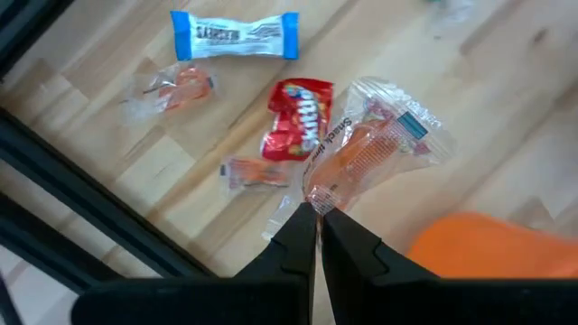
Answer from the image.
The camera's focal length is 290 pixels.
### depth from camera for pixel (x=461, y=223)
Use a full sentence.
The estimated depth of pixel (x=461, y=223) from the camera is 10.1 in.

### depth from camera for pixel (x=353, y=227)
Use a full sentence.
The estimated depth of pixel (x=353, y=227) from the camera is 3.3 in.

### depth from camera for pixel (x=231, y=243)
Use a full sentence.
The estimated depth of pixel (x=231, y=243) from the camera is 10.4 in.

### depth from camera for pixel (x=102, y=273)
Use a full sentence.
The estimated depth of pixel (x=102, y=273) from the camera is 9.5 in.

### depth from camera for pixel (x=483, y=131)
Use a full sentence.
The estimated depth of pixel (x=483, y=131) from the camera is 10.9 in.

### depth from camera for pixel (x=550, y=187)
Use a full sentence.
The estimated depth of pixel (x=550, y=187) from the camera is 11.9 in.

